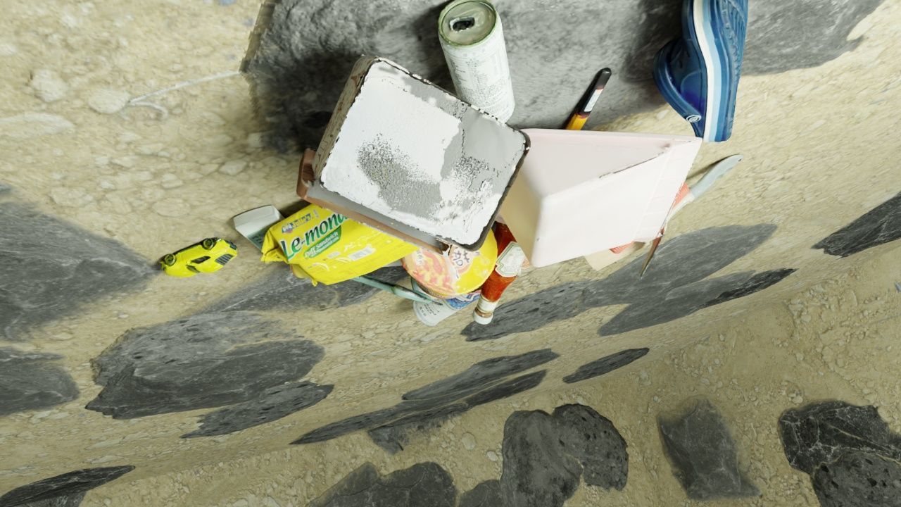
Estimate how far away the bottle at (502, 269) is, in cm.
103.6
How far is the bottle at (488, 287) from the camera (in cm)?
111.9
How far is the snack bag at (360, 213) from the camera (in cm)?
87.0
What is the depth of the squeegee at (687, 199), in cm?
109.1
